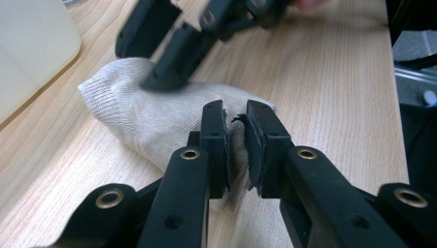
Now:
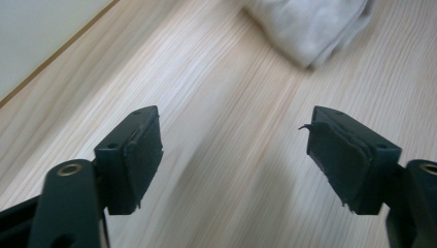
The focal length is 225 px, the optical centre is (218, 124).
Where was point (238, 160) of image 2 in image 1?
out of view
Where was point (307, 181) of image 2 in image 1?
out of view
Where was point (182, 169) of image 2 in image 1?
out of view
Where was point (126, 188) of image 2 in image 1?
on the gripper
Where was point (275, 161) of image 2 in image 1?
out of view
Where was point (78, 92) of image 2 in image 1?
out of view
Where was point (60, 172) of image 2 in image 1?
on the gripper
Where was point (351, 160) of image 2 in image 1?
on the gripper
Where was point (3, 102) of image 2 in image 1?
out of view
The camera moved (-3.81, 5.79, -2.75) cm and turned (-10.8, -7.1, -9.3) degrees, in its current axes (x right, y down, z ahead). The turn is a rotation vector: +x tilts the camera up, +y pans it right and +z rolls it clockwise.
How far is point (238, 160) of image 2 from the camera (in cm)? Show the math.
In image 1: out of view, so can't triangulate
Estimated depth ≈ 12.3 cm
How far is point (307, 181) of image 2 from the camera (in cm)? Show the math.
In image 1: out of view, so can't triangulate
Estimated depth ≈ 11.9 cm
